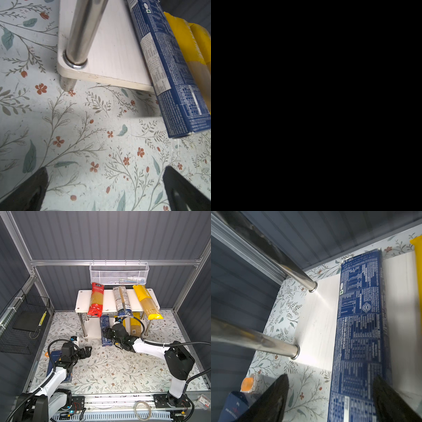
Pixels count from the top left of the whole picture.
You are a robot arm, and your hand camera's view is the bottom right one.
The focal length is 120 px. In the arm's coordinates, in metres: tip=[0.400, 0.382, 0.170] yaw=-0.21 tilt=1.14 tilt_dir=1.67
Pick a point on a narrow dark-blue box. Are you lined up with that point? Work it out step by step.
Narrow dark-blue box: at (361, 329)
Where the gripper would land if lowered straight down: (358, 387)
Offset right in the picture ≈ 0.013 m
Offset up in the picture ≈ 0.062 m
Picture right, in the arm's axes = (cos(yaw), sin(yaw)) = (cos(-0.21), sin(-0.21)) = (0.978, -0.208)
Picture up, in the arm's axes = (-sin(yaw), cos(yaw)) = (0.208, 0.978)
Move = offset right · picture right + offset up · picture up = 0.013 · (0.978, -0.208) + 0.062 · (0.208, 0.978) = (0.026, 0.058) m
Goal = tip + move = (0.400, 0.382) + (0.026, 0.058) = (0.426, 0.440) m
Length of the move = √(0.026² + 0.058²) = 0.064 m
Lined up (within 0.02 m)? 0.064 ≥ 0.02, so no
